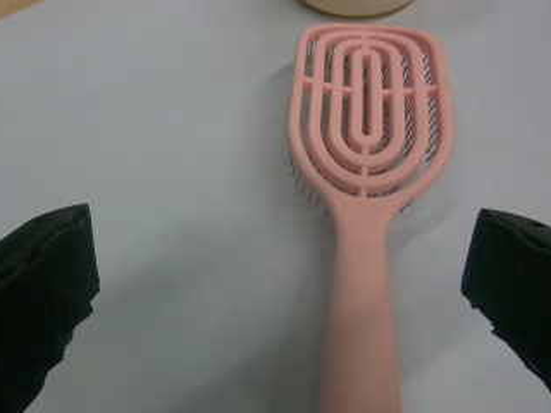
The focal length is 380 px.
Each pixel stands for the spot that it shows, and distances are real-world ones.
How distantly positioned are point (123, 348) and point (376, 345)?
4.26 inches

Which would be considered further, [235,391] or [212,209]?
[212,209]

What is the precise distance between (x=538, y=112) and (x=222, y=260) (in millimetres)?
189

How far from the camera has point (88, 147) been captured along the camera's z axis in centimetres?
21.4

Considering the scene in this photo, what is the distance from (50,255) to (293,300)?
12.0 centimetres

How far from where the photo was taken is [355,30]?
206 millimetres

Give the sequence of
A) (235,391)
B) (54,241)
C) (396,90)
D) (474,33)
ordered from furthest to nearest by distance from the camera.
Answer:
1. (474,33)
2. (396,90)
3. (235,391)
4. (54,241)

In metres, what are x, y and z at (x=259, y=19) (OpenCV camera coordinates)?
(-0.012, -0.130, 0.259)

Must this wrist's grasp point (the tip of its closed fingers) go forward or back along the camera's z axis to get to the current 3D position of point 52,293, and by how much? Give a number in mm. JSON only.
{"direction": "back", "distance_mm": 47}

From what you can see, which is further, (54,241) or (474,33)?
(474,33)

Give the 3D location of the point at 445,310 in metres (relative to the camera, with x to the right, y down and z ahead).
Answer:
(0.073, 0.045, 0.168)

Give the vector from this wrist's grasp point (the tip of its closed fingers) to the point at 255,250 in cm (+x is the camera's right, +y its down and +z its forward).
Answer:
(-1.0, 1.4, 6.9)

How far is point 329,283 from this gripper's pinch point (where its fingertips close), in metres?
0.071

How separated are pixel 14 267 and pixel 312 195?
0.446 feet

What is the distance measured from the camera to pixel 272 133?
0.702 feet

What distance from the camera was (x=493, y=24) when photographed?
248 mm

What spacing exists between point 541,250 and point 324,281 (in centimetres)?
10.9

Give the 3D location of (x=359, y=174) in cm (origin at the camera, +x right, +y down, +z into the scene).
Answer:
(3.7, -1.4, 17.0)

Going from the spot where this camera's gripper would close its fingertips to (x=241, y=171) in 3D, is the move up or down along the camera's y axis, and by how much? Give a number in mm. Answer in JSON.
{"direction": "up", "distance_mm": 27}

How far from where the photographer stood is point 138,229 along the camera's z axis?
0.618ft

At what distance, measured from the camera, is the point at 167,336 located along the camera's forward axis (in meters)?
0.165

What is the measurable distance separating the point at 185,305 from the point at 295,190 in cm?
8.0

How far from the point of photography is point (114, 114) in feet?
0.736

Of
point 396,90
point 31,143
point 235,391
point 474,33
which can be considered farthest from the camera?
point 474,33

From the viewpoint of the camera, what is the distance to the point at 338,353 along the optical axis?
0.440 feet

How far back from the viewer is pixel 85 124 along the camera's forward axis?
0.221m

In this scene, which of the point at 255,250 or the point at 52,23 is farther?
the point at 52,23
